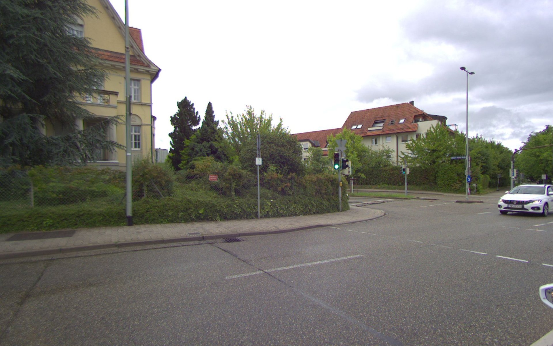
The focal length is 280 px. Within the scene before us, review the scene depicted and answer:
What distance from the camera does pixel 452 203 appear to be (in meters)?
19.8

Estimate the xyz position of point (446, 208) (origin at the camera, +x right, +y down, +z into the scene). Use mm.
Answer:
(9711, 1832, 16420)

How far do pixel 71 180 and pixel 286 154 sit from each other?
27.5 feet

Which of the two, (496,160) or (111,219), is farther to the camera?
(496,160)

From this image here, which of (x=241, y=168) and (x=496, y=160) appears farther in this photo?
(x=496, y=160)

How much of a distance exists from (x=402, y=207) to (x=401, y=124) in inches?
1316

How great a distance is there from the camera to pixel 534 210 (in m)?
14.5

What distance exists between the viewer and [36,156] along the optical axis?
36.7 ft

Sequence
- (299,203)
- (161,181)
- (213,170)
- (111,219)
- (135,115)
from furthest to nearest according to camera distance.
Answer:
(135,115), (299,203), (213,170), (161,181), (111,219)

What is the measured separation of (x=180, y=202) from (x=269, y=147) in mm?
5191

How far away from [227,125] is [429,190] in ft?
90.1

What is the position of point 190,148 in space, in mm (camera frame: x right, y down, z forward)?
(-6237, -1797, 20080)

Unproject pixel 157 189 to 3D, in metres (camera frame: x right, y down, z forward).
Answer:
(-3.89, 0.44, 9.08)

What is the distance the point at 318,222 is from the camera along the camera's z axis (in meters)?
10.0

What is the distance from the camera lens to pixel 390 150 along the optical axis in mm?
47329

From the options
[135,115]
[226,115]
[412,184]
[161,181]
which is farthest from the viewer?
[412,184]

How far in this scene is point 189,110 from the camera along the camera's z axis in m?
23.1

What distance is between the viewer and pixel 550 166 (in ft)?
150

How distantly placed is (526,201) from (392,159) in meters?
34.5

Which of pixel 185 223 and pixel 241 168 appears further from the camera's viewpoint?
pixel 241 168

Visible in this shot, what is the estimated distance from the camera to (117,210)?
8325 millimetres

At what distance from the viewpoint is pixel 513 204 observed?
46.7ft

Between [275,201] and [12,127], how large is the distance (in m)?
9.25
